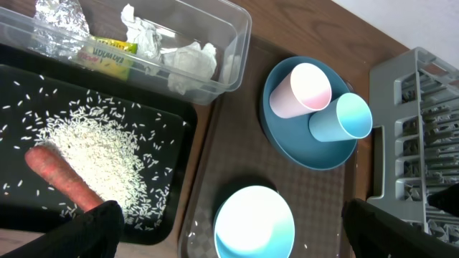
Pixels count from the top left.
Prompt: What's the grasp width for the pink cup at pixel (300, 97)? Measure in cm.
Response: 9 cm

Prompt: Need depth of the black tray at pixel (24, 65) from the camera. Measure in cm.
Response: 29 cm

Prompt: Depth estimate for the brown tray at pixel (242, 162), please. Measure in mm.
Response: 378 mm

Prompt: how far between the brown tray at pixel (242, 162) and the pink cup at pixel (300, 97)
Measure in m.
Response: 0.14 m

